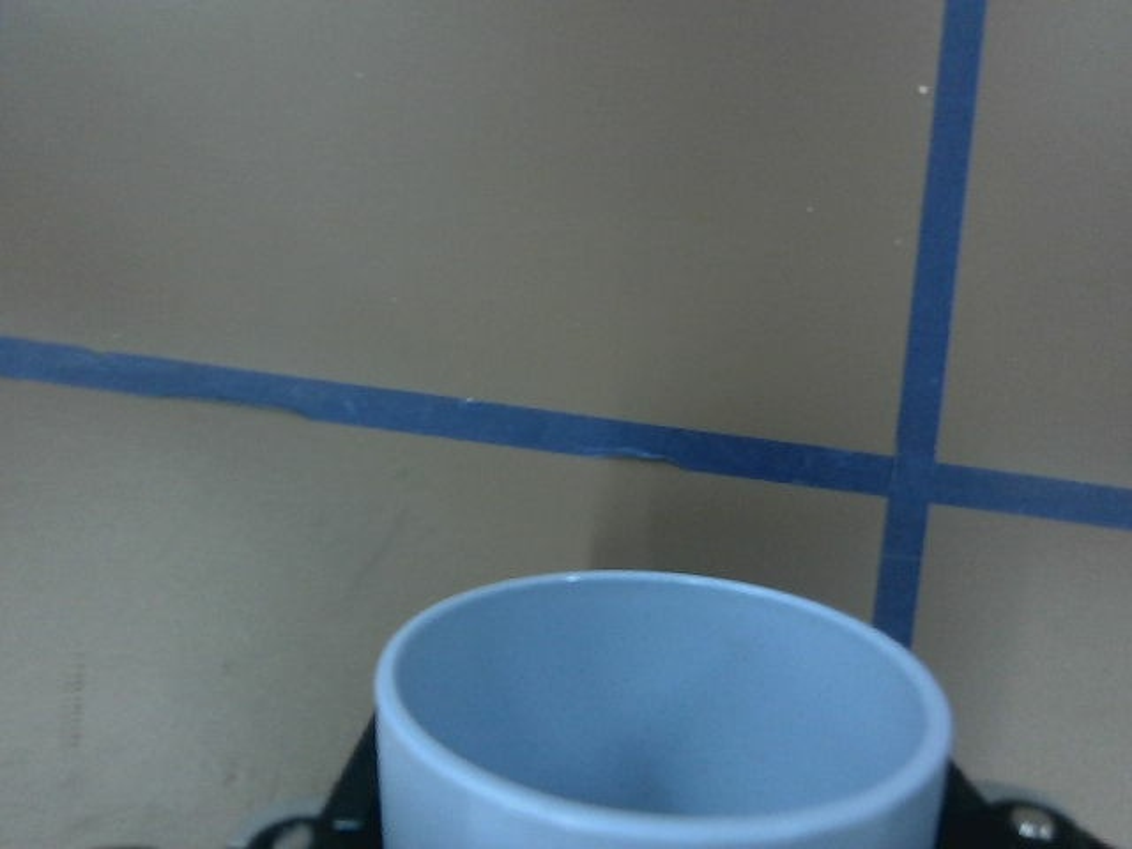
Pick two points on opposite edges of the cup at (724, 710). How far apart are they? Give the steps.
Actual size ~ 9.1 cm
Edges: (377, 710), (947, 710)
Size in the image = 947 - 377 = 570 px
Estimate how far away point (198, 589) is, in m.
0.194
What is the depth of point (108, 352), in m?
0.194
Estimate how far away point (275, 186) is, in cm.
19.3
